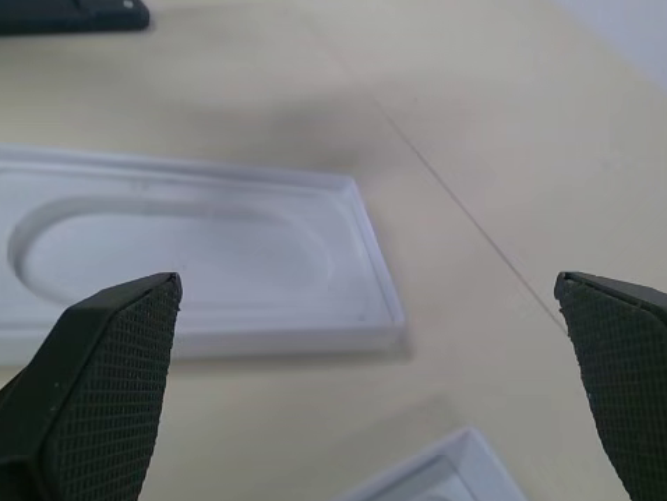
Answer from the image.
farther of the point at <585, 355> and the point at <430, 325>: the point at <430, 325>
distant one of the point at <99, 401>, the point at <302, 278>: the point at <302, 278>
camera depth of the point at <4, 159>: 9.5 inches
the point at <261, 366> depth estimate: 8.5 inches
